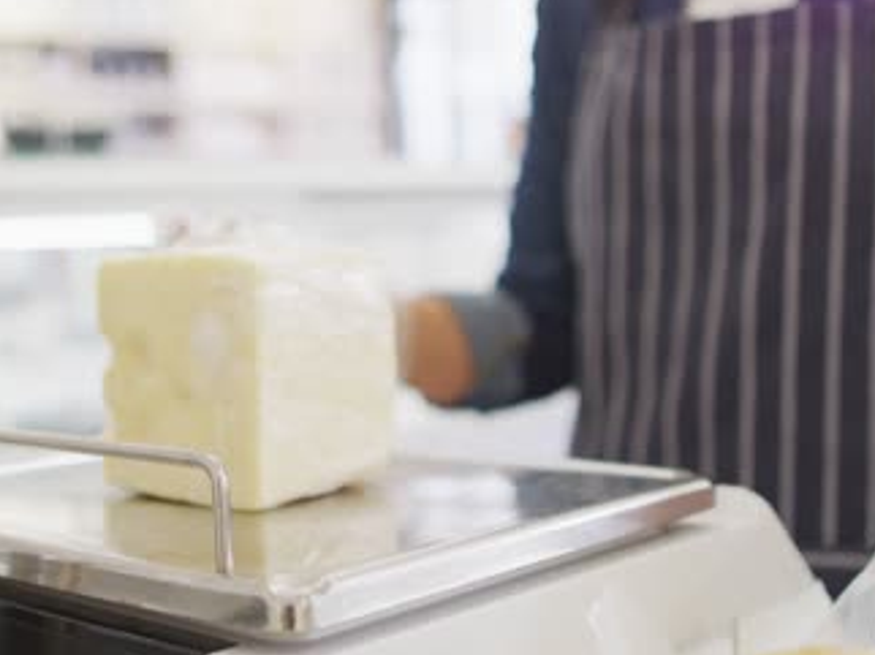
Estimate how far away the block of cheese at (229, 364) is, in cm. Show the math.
Endpoints: (102, 380), (396, 379)
True span ≈ 11.8 cm
Span in pixels = sqrt((396 - 102)^2 + (380 - 379)^2) = 294 px
Focal length ≈ 1480 px
Depth = focal length * true span / span in pixels = 1480 * 11.8 / 294 = 59.4 cm
